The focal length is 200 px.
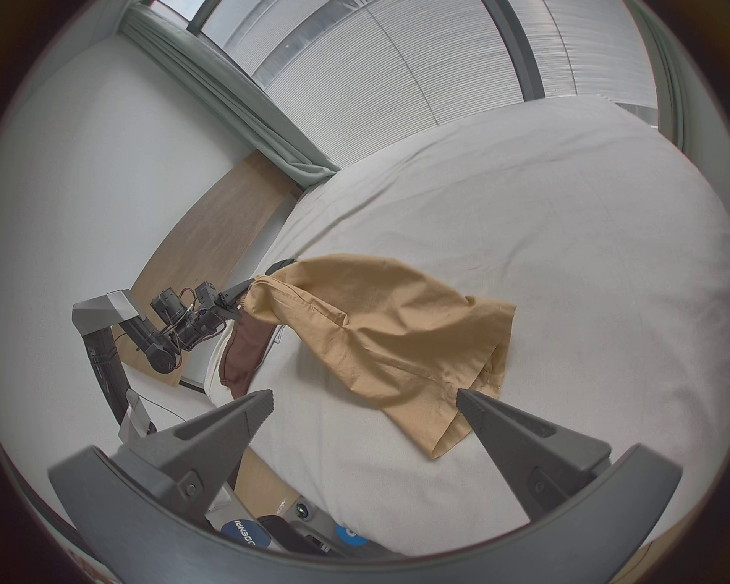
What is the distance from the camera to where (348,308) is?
1.074ft

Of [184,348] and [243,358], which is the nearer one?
[184,348]

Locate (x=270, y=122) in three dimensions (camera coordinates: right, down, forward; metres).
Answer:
(-0.578, -1.043, 0.906)

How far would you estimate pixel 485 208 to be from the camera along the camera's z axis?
36.4 centimetres

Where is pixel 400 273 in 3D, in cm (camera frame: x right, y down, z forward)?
(4.9, -2.5, 27.0)

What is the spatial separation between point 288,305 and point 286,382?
0.740 feet

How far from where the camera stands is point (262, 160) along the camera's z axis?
1130mm

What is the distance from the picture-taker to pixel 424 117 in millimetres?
874

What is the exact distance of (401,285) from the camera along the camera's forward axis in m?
0.272

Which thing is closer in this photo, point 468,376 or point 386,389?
point 468,376

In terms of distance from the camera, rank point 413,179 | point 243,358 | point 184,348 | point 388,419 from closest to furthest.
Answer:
point 388,419 < point 184,348 < point 243,358 < point 413,179

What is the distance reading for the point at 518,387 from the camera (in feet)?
0.621

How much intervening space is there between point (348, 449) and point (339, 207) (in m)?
0.811

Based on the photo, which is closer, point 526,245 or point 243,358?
point 526,245

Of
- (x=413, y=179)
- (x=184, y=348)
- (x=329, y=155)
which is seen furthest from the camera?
(x=329, y=155)

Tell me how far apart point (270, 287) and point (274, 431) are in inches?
12.76

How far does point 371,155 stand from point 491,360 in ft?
4.001

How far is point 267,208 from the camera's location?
1157 millimetres

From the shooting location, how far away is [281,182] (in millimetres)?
1248

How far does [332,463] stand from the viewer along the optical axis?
26.4 cm

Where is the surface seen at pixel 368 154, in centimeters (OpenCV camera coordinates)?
(2.3, -89.8, 113.6)

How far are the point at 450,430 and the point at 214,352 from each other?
3.193 feet

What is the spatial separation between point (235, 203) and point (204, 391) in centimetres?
104.2
